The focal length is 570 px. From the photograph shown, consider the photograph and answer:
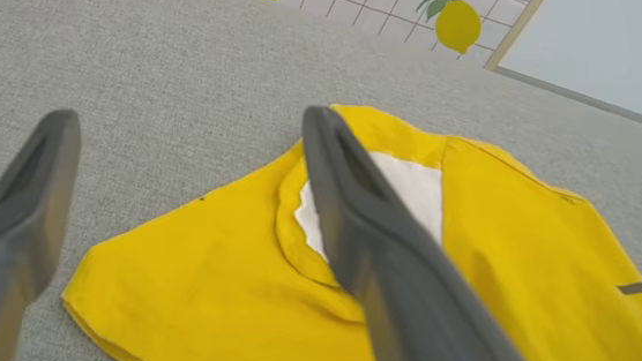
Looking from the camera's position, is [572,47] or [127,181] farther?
[572,47]

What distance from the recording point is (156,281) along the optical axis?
0.690 feet

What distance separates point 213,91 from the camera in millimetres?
314

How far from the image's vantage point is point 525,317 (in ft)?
0.793

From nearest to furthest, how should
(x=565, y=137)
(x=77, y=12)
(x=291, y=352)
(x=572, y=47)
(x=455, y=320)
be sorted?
(x=455, y=320), (x=291, y=352), (x=77, y=12), (x=565, y=137), (x=572, y=47)

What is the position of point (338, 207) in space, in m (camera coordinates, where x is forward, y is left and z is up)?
(0.088, -0.002, -0.004)

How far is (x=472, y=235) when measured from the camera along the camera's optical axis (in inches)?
10.01

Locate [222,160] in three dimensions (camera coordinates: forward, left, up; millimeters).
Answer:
(278, 47, 9)

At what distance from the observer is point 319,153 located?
3.86 inches

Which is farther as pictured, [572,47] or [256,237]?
[572,47]

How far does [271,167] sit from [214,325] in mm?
94

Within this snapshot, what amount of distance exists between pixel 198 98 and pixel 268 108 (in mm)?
42

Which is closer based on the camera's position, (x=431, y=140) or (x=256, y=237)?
(x=256, y=237)

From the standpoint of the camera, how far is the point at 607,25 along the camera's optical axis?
4.033ft

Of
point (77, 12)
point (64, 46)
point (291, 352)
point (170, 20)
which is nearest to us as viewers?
point (291, 352)

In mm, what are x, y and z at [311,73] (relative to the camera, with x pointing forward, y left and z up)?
(373, 5, 70)

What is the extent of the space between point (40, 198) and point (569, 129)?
1.483 feet

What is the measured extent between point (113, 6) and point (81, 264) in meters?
0.208

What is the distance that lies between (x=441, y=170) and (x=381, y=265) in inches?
7.96

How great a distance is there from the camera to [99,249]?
8.03 inches

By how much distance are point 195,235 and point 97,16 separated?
0.580ft

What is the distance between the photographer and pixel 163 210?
24.4 centimetres

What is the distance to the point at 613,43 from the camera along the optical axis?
125.9 centimetres
